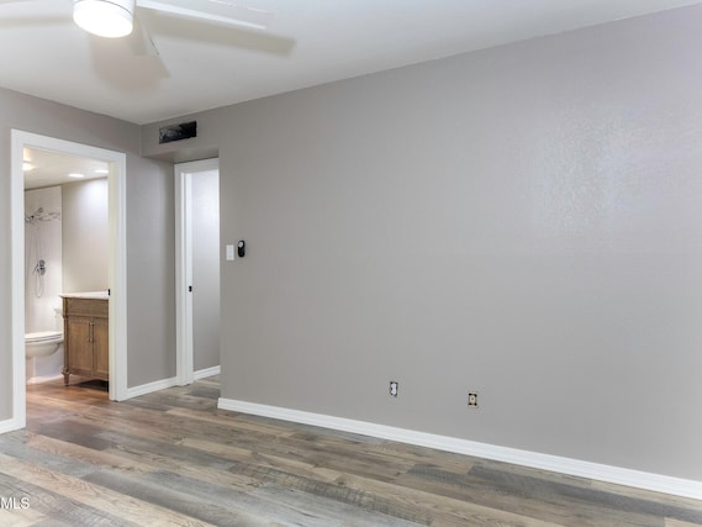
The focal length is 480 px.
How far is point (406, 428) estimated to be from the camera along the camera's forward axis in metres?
3.19

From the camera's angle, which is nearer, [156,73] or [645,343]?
[645,343]

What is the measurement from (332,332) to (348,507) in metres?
1.35

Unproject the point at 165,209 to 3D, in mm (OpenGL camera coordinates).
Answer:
(-1824, 534, -4646)

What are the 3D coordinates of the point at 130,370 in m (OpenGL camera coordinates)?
(-2.02, -0.98, -4.30)

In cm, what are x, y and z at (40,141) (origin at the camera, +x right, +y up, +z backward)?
(-239, 94, -360)

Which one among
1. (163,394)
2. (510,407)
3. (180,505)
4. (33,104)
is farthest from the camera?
(163,394)

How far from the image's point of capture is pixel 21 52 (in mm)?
2850

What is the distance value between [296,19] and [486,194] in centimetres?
148

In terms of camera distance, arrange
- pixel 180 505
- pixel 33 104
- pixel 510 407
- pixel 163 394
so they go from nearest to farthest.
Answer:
pixel 180 505 → pixel 510 407 → pixel 33 104 → pixel 163 394

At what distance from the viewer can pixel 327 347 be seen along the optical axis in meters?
3.49

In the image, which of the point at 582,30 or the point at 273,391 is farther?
the point at 273,391

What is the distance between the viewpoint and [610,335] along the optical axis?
264 centimetres

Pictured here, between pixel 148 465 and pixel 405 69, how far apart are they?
9.74ft

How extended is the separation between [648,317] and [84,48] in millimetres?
3544

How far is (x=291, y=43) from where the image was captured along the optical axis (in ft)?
9.29

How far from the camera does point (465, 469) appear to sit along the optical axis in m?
2.77

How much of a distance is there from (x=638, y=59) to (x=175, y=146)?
138 inches

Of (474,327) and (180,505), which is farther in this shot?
(474,327)

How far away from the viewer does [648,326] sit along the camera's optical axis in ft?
8.41

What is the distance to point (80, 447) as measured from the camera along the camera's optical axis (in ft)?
10.1

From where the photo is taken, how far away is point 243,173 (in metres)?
3.87

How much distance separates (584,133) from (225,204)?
105 inches
